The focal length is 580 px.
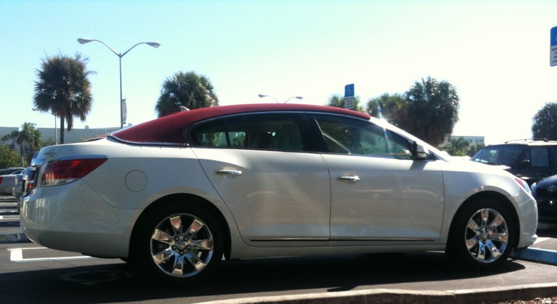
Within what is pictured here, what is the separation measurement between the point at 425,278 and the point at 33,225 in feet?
11.3

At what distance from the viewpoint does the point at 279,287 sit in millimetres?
4922

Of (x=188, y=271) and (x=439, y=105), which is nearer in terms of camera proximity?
(x=188, y=271)

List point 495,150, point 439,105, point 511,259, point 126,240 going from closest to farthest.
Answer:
point 126,240
point 511,259
point 495,150
point 439,105

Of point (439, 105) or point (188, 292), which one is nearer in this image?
point (188, 292)

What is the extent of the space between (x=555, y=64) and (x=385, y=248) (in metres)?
6.40

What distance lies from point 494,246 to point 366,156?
1.59m

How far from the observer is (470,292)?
4.35m

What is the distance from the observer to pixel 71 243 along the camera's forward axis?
4.55 m

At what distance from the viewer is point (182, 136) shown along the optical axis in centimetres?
498

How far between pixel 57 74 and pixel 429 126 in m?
21.6

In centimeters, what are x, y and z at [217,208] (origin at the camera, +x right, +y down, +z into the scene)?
(-51, 46, 484)

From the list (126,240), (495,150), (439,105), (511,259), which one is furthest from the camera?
(439,105)

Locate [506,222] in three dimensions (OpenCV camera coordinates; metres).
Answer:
(2.23, 0.69, 5.73)

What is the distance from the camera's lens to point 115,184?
4.60 m

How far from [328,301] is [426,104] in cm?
3193

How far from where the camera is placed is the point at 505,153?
41.8 ft

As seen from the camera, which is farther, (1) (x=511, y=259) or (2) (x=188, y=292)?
(1) (x=511, y=259)

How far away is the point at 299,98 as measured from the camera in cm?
3681

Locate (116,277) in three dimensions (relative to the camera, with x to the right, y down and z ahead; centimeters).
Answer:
(-149, 115, 537)

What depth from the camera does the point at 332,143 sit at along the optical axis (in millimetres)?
5367

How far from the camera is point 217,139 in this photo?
5.08 metres

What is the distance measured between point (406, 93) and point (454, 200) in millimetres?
30676
